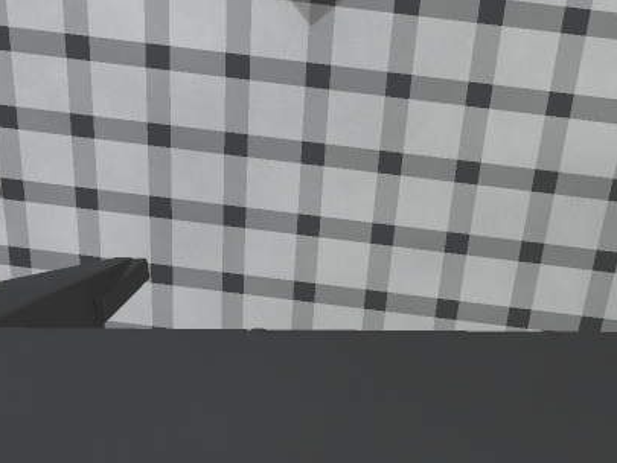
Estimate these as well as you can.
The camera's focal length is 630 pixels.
Measured from the camera, the spot at (437, 23) is 18 centimeters away.
Measured in 3D, the distance from the spot at (585, 294) to the spot at (165, 81) is 16 centimeters.
From the lens, the spot at (585, 294) is about 21 centimeters away.
